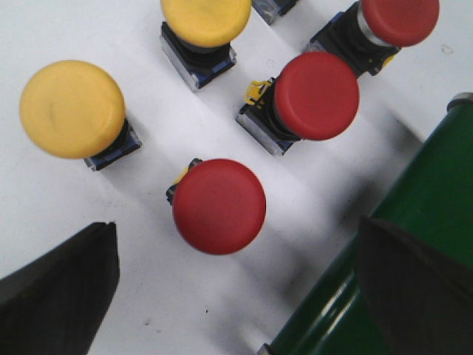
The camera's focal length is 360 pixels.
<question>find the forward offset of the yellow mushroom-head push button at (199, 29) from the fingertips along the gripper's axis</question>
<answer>Approx. 64 mm.</answer>
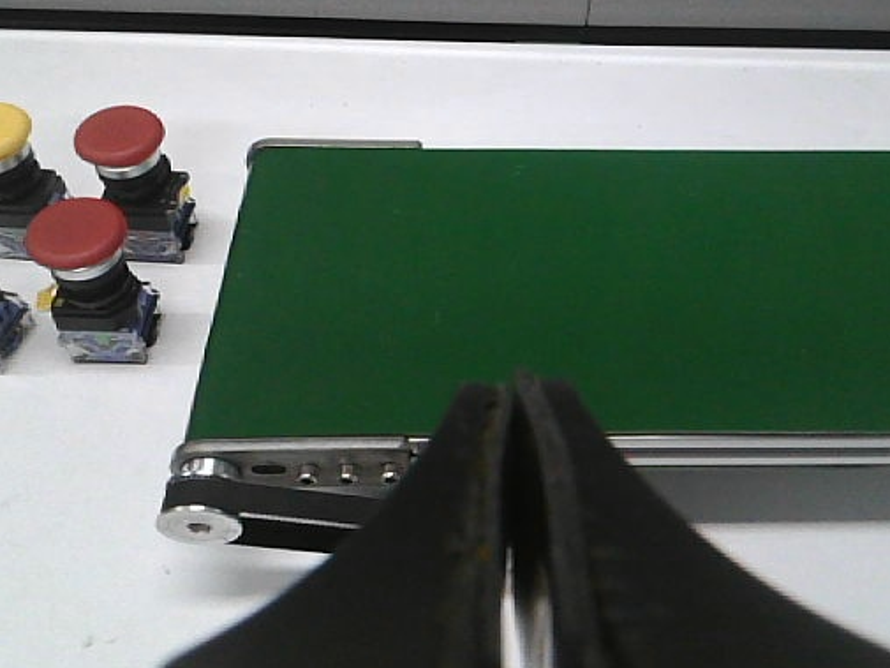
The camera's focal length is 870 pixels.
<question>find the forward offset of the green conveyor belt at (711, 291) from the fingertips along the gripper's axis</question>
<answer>Approx. 228 mm.</answer>
